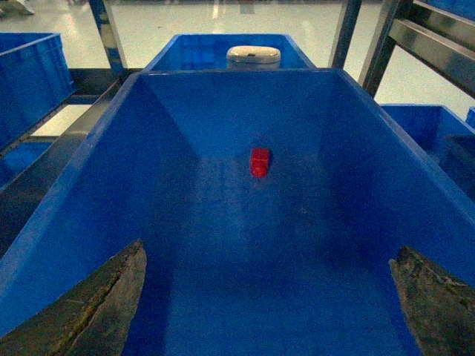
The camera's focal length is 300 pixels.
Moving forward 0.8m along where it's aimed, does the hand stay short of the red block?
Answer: No.
